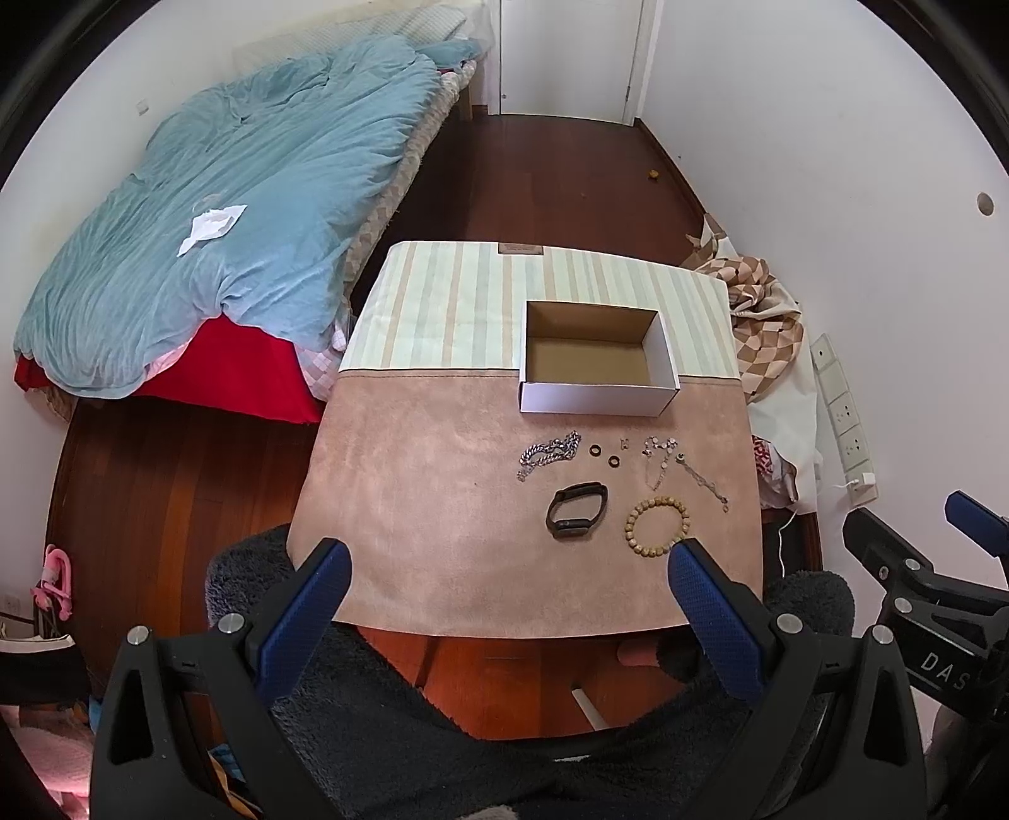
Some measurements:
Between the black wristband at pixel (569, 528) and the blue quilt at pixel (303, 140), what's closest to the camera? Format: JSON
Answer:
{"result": "black wristband"}
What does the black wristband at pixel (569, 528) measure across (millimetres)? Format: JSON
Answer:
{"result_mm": 70}
